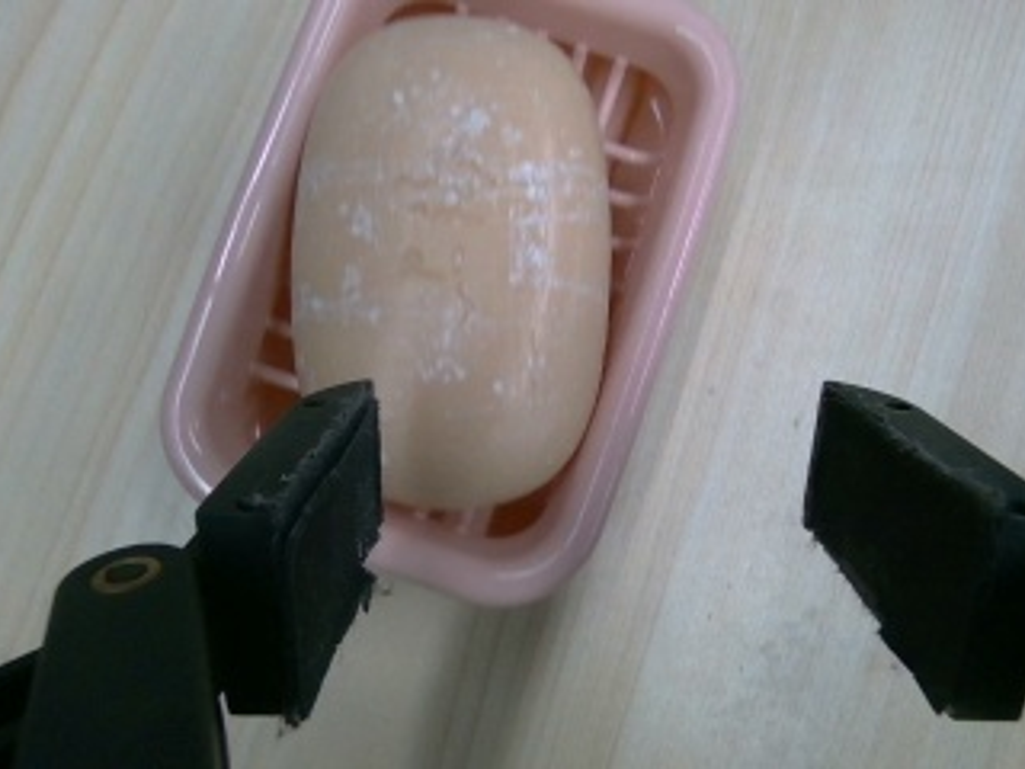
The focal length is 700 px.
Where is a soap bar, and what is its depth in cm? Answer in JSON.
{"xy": [453, 206], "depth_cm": 11.7}
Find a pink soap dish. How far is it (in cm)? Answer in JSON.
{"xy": [494, 555], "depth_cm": 12.6}
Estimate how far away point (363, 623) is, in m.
0.16
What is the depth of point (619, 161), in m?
0.15
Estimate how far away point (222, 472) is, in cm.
12.7
